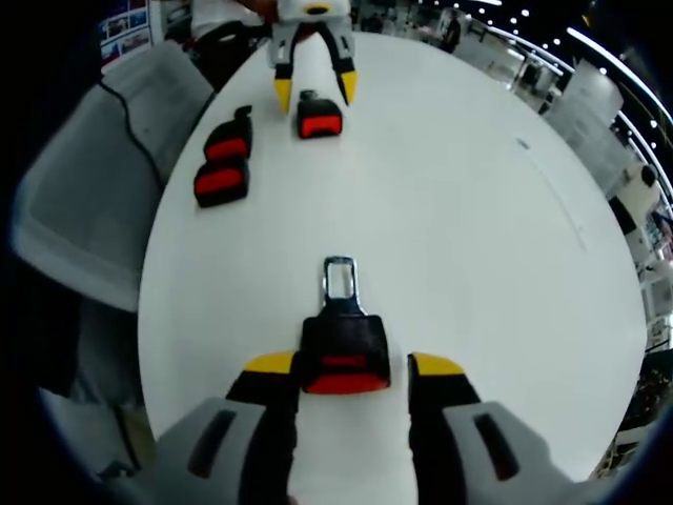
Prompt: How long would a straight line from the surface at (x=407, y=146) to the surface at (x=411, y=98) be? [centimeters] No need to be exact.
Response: 18 cm

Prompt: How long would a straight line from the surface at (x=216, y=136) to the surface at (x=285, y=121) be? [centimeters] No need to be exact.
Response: 10 cm

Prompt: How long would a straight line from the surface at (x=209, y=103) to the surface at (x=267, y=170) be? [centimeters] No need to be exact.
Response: 30 cm

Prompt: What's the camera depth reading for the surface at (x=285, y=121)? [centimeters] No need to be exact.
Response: 25 cm

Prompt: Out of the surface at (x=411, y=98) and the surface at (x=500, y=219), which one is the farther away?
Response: The surface at (x=411, y=98)

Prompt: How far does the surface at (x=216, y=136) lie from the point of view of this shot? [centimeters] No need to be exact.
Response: 18 cm

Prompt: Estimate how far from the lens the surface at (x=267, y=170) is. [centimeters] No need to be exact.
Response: 20 cm

